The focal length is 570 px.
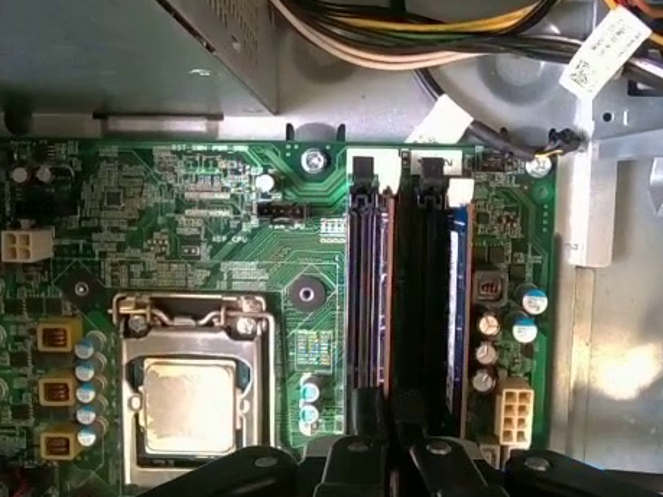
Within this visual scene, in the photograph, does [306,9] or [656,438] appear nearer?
[306,9]

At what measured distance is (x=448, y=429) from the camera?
16.9 cm

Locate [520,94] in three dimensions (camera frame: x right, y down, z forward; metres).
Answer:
(0.064, -0.052, 0.190)

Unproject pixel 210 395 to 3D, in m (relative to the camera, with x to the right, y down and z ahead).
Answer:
(-0.040, 0.048, 0.189)

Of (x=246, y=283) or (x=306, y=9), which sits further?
(x=246, y=283)

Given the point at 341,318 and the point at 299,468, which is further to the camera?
the point at 341,318

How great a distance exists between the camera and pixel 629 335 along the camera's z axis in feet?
0.673

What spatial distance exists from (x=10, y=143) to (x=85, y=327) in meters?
0.065

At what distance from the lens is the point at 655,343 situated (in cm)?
20.5

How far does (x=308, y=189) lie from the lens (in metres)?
0.185

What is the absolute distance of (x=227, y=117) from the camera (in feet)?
0.621

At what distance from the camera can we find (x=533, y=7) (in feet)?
0.562

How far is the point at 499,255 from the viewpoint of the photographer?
185 mm

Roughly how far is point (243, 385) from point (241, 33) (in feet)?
0.368

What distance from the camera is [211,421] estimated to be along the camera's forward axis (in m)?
0.190

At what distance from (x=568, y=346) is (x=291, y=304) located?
100 millimetres

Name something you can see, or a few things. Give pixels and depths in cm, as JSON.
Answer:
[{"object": "latches", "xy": [432, 181], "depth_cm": 16.8}, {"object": "green motherboard", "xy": [210, 227], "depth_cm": 18.7}, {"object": "processor socket", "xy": [195, 387], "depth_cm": 18.9}]

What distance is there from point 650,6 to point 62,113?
0.181m
